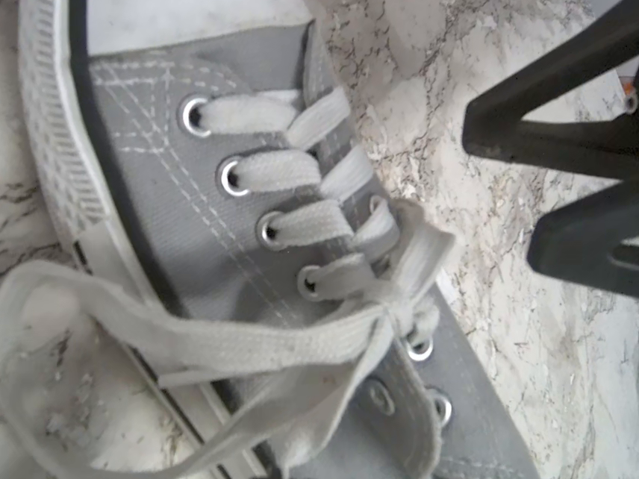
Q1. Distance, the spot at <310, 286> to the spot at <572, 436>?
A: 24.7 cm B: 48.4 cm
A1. A: 24.7 cm

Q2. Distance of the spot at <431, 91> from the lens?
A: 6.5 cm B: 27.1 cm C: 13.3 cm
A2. B: 27.1 cm

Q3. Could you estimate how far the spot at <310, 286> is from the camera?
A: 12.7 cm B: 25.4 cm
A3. A: 12.7 cm

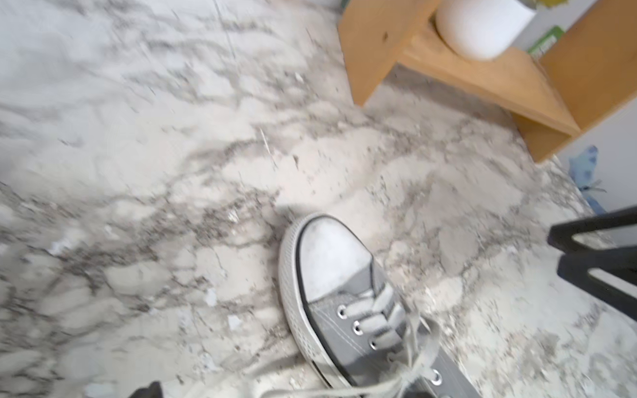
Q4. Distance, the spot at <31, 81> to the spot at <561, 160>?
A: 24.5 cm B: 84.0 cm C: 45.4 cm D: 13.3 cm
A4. B: 84.0 cm

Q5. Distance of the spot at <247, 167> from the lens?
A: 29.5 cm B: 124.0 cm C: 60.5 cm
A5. A: 29.5 cm

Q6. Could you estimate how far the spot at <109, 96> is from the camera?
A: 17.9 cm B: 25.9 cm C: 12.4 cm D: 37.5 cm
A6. B: 25.9 cm

